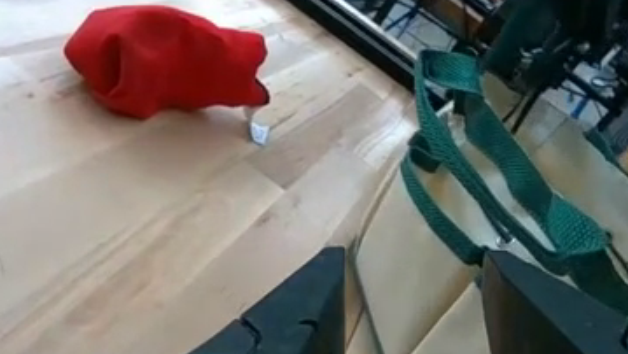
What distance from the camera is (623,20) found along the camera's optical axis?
1.303 feet

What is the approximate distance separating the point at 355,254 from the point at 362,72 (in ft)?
1.249

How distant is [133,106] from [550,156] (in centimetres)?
25.8

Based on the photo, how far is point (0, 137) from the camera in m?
0.308

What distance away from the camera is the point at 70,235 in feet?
0.923

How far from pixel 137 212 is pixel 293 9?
495 mm

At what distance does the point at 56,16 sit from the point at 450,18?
1.368 meters

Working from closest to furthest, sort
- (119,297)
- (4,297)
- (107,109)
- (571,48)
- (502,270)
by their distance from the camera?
(502,270) < (4,297) < (119,297) < (571,48) < (107,109)

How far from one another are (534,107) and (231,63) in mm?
205

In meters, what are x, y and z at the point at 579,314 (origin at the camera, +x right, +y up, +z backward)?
(0.036, -0.019, -0.074)

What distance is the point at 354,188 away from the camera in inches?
18.00

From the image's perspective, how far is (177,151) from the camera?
37.6 centimetres

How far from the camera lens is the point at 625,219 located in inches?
11.75

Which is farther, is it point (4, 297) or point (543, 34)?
point (543, 34)

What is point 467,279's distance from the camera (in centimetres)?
26.1

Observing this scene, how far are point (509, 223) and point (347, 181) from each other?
238 millimetres

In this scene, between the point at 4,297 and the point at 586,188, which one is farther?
the point at 586,188

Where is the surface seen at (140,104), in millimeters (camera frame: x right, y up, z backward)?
(-108, 46, -368)

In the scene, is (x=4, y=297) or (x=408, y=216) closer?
(x=4, y=297)

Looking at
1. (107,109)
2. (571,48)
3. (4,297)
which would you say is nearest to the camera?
(4,297)

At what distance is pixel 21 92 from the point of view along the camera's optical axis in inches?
13.53

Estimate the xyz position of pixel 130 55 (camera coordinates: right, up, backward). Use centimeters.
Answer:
(-10.8, 7.2, -34.8)

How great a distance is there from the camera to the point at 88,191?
309mm
